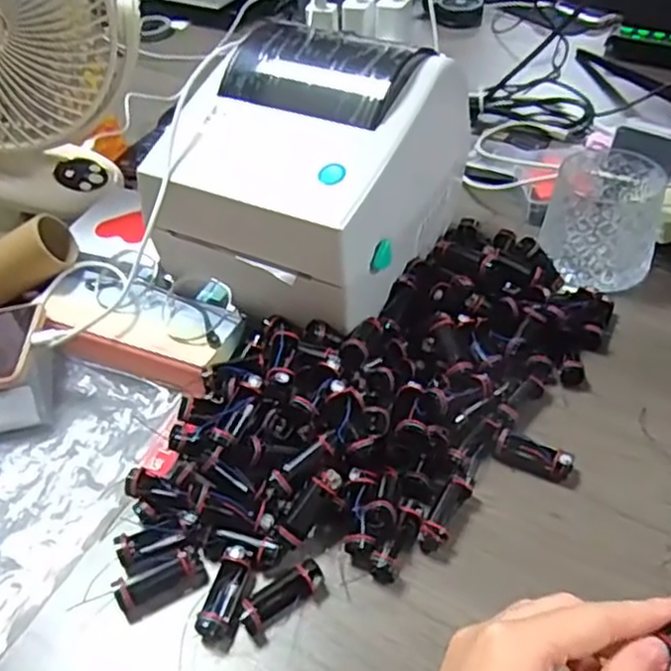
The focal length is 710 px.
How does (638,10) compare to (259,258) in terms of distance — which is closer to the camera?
(259,258)

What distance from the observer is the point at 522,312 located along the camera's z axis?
499 millimetres

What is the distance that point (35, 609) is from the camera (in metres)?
0.398

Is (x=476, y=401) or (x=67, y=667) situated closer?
(x=67, y=667)

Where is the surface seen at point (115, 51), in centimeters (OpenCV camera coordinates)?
(-17.3, -22.3, 55.8)

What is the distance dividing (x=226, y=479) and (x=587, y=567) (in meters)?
0.209

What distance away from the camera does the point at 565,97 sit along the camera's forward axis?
76.1 cm

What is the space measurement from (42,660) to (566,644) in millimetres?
277

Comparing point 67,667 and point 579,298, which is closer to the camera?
point 67,667

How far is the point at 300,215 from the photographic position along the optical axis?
0.445m

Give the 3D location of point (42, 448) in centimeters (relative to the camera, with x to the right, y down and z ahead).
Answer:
(-19.6, 7.5, 47.6)

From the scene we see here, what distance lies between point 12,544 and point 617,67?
838 millimetres

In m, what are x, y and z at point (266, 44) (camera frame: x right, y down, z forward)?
(-0.050, -0.211, 0.515)

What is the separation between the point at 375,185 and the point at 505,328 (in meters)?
0.140

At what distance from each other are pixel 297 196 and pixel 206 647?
26.8 centimetres

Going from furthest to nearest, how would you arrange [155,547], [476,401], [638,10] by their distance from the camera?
[638,10] > [476,401] > [155,547]

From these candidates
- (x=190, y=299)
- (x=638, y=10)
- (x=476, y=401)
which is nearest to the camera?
(x=476, y=401)

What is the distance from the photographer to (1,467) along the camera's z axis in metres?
0.467

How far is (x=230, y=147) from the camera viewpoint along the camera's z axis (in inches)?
19.20

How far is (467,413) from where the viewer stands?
0.468 meters

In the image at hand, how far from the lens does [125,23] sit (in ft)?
1.815

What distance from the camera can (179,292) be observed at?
52.2cm

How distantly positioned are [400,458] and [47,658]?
22.4 centimetres
